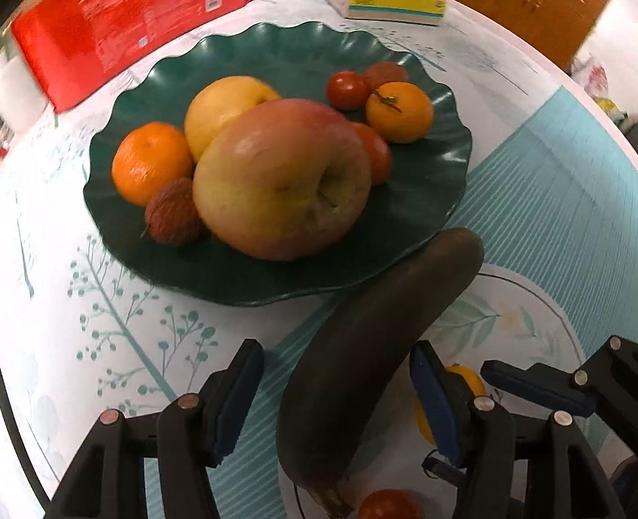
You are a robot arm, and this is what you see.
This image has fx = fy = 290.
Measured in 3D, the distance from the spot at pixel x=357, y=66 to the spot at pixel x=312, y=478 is 25.9 cm.
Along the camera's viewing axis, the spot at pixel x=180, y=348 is 12.1 cm out.
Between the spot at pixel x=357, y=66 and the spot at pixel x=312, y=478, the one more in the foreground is the spot at pixel x=312, y=478.
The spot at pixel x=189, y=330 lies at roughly 12.4 cm from the camera.
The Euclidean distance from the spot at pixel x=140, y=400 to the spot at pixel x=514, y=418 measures 15.6 cm.
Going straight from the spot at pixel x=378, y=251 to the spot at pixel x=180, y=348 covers 10.2 cm.
